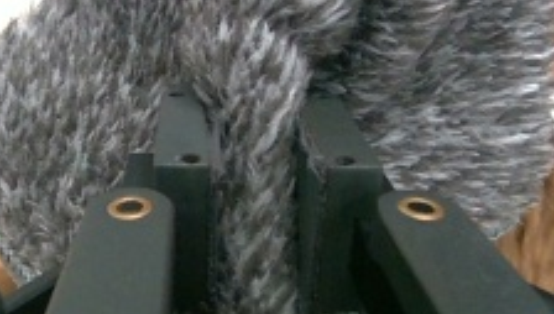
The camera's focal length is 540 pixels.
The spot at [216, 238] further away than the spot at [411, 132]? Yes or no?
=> No
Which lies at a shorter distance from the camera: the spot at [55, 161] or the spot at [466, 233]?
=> The spot at [466, 233]
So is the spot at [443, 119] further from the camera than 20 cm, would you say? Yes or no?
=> No
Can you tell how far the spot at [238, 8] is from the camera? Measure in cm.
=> 9.6 cm
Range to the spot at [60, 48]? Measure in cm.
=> 11.4 cm
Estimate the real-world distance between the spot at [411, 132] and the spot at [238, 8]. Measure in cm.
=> 4.9 cm
